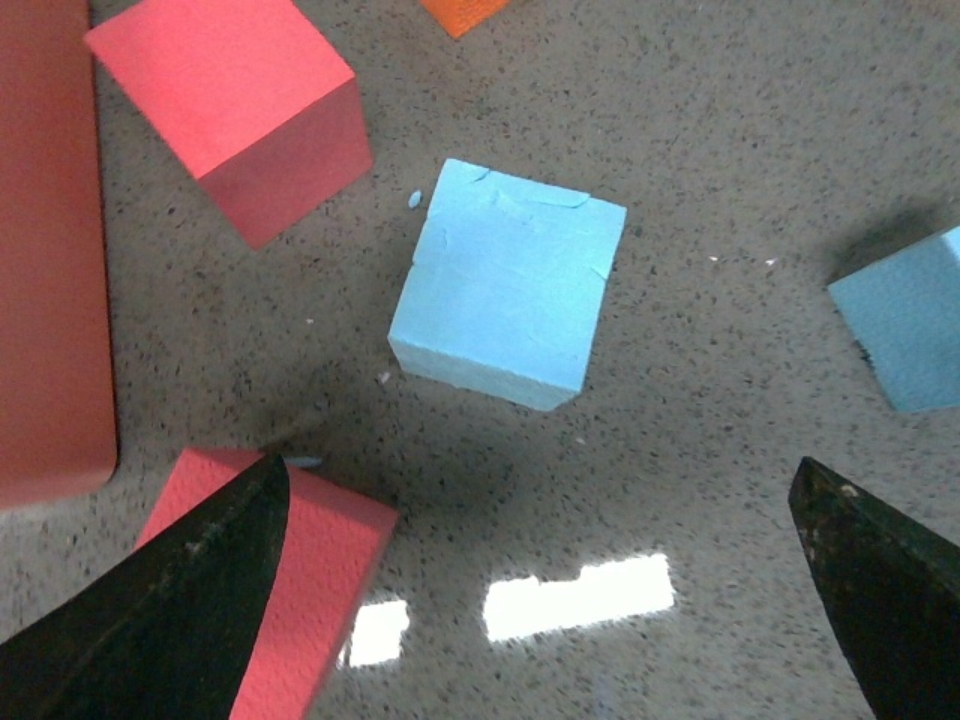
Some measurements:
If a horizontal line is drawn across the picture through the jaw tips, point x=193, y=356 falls above it.
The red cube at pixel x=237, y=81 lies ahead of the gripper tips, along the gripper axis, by 12.4 centimeters.
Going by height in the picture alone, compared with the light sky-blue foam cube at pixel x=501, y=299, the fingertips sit lower.
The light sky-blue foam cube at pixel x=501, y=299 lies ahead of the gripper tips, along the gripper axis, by 8.4 centimeters.
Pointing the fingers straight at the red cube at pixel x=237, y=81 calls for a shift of 8.4 centimeters left and 5.2 centimeters up.
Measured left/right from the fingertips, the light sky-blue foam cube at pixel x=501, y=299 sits 0.4 centimeters left.
